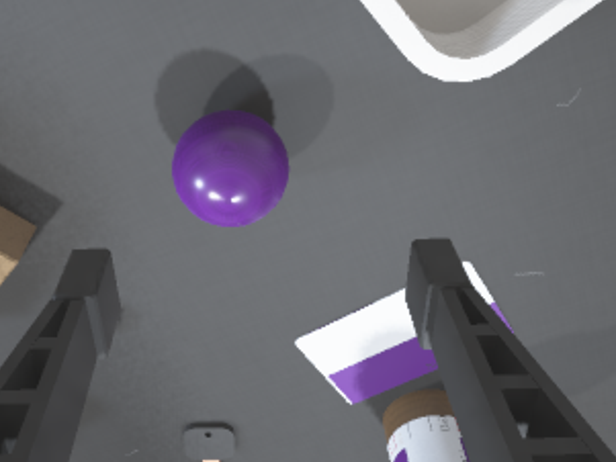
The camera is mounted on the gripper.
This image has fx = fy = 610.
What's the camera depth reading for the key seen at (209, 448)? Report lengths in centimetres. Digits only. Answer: 33
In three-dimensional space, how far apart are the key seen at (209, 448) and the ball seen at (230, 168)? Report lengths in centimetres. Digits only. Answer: 19
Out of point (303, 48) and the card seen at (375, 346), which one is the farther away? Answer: card seen at (375, 346)
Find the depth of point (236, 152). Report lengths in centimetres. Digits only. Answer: 19
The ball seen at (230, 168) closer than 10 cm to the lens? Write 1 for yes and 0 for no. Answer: 0
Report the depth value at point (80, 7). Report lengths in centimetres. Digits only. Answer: 19
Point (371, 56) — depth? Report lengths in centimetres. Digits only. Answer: 21
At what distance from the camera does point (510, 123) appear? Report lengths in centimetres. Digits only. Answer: 23
